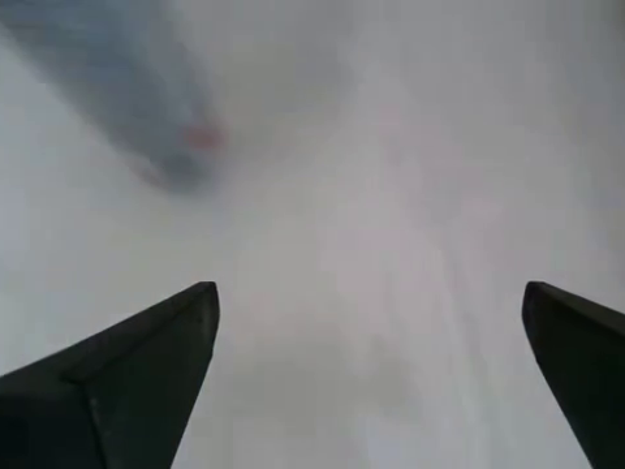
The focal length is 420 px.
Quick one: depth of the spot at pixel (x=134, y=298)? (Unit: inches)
9.5 inches

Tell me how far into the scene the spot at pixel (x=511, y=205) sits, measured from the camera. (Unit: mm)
256 millimeters

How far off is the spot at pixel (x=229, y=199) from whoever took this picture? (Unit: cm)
25.7 centimeters

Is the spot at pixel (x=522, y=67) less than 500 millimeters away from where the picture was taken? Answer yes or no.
yes

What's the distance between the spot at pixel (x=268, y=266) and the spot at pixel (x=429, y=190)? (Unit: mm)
108 millimeters

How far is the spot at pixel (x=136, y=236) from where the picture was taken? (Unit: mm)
251 millimeters

